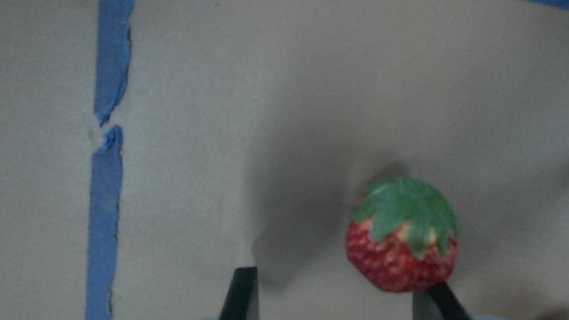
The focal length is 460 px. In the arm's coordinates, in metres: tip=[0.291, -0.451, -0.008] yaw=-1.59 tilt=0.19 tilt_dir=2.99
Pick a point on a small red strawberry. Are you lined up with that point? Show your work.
Small red strawberry: pixel (402, 243)
Where the gripper would land: (334, 291)
Error right in the image ≈ 0.017 m
Error up in the image ≈ 0.035 m
Image right, in the arm's axes = (cos(yaw), sin(yaw)) = (cos(-1.59), sin(-1.59)) = (-0.019, -1.000)
Image up, in the arm's axes = (-sin(yaw), cos(yaw)) = (1.000, -0.019)
Move = error right * image right + error up * image up = 0.017 * (-0.019, -1.000) + 0.035 * (1.000, -0.019) = (0.035, -0.018) m
New position = tip + move = (0.291, -0.451) + (0.035, -0.018) = (0.326, -0.469) m
Length of the move = sqrt(0.035^2 + (-0.018)^2) = 0.039 m
Lined up (within 0.02 m)? 0.039 >= 0.02, so no
